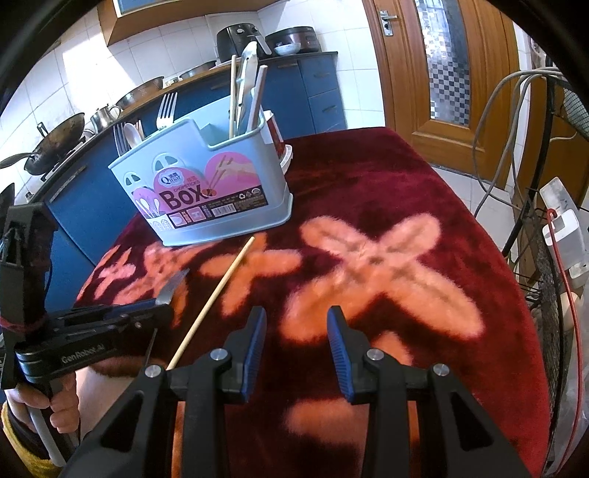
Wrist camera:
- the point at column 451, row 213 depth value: 19.3 cm
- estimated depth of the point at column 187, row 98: 56.9 cm
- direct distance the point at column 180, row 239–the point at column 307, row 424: 25.4 cm
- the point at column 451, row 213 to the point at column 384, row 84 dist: 134.7 cm
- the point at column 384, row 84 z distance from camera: 100.8 cm
